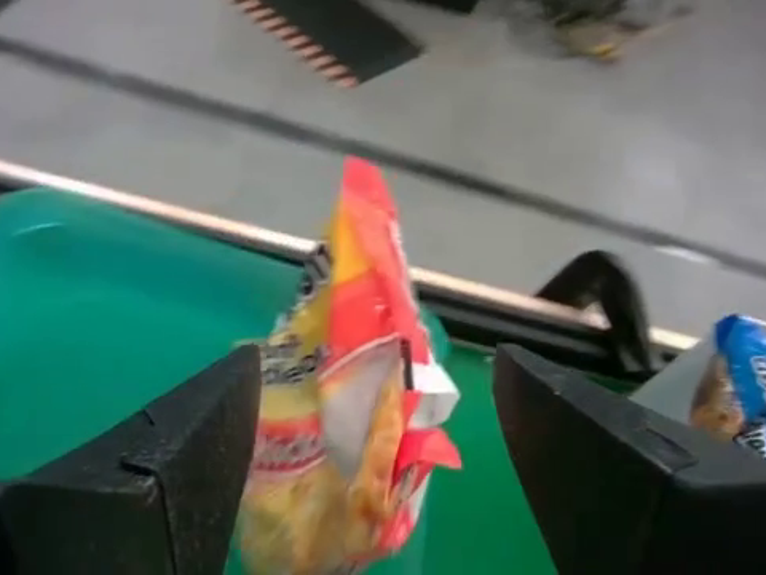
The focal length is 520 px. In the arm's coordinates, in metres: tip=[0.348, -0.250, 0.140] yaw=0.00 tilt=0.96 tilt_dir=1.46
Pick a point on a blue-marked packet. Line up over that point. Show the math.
Blue-marked packet: pixel (758, 392)
Going straight down, the gripper lands at: (360, 428)
Gap right in the picture: about 0.166 m
Gap up in the picture: about 0.035 m
Picture right, in the arm's axes = (cos(yaw), sin(yaw)) = (cos(0.00), sin(0.00)) = (1.000, 0.000)
Picture up, in the arm's axes = (-sin(yaw), cos(yaw)) = (0.000, 1.000)
Move = gap right * picture right + gap up * picture up = 0.166 * (1.000, 0.000) + 0.035 * (0.000, 1.000) = (0.166, 0.035) m
New position = tip + move = (0.348, -0.250) + (0.166, 0.035) = (0.514, -0.215) m
Distance to move = sqrt(0.166^2 + 0.035^2) = 0.170 m
Lined up to begin with (within 0.02 m)? 0.170 >= 0.02, so no
